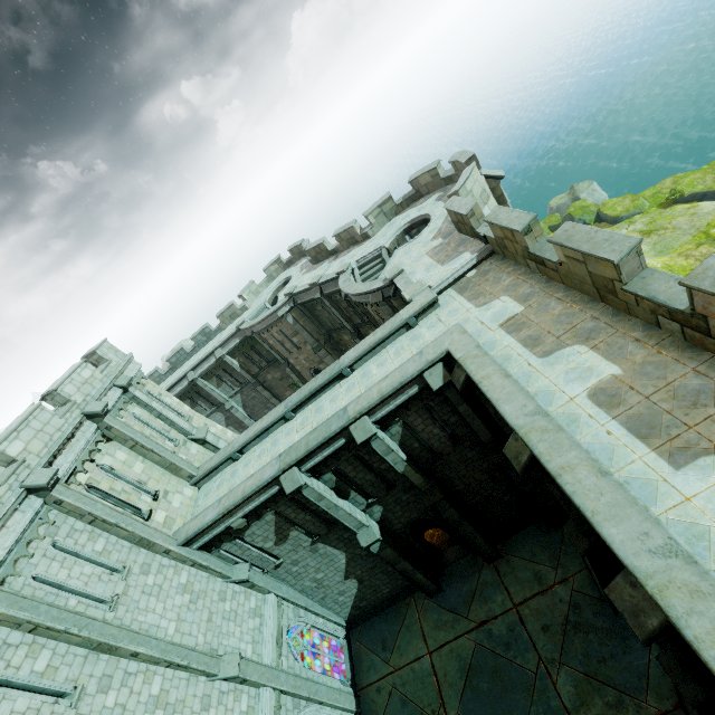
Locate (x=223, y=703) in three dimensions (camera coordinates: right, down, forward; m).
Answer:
(-4.38, 11.34, 11.73)

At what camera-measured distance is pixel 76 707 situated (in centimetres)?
912

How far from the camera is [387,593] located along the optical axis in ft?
57.6

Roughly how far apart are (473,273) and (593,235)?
5.97 m

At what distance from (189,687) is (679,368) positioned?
52.8 feet

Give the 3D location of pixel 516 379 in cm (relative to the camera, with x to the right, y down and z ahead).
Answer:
(389, 53, 874)

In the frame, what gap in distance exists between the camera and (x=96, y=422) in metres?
14.3

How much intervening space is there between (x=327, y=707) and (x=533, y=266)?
744 inches

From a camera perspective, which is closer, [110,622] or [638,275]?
[638,275]

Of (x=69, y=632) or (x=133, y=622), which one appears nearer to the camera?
(x=69, y=632)

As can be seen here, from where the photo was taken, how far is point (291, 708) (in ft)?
43.6

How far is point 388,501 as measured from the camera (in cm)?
1482

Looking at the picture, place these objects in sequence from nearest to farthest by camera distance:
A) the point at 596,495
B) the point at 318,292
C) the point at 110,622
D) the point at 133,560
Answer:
the point at 596,495, the point at 110,622, the point at 133,560, the point at 318,292

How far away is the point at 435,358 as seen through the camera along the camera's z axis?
37.2 ft

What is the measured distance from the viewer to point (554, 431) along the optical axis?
7250mm

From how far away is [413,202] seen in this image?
2430 centimetres

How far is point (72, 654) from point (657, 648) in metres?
17.5

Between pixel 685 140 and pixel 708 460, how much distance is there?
6321 centimetres

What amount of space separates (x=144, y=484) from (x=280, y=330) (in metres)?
17.4

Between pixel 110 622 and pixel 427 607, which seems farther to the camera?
pixel 427 607

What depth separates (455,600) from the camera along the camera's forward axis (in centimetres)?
1603

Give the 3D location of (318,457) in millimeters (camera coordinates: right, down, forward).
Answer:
(-1375, 3568, 12758)

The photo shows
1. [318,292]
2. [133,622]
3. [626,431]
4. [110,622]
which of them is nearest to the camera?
[626,431]
